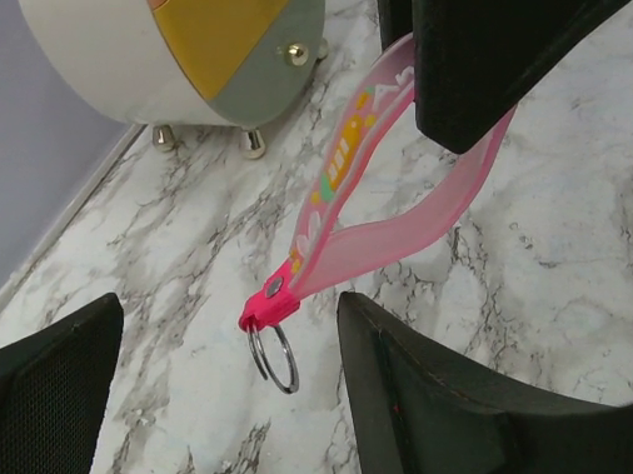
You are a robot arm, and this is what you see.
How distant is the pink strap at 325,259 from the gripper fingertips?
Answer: 3.7cm
